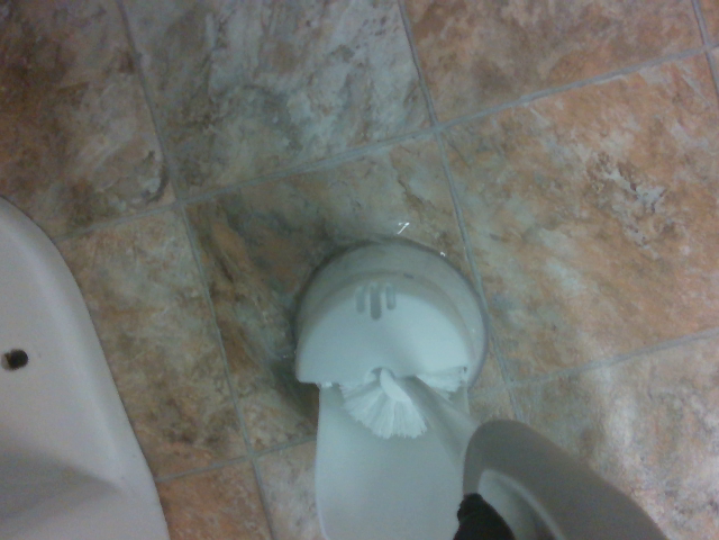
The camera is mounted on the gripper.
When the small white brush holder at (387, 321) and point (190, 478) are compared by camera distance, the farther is point (190, 478).
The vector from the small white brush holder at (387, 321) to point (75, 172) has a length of 310 millimeters.
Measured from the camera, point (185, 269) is 516 millimeters away.
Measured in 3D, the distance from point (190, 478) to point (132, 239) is 187 millimeters.
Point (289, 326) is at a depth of 512 millimeters.
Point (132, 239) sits 516 millimeters from the camera.
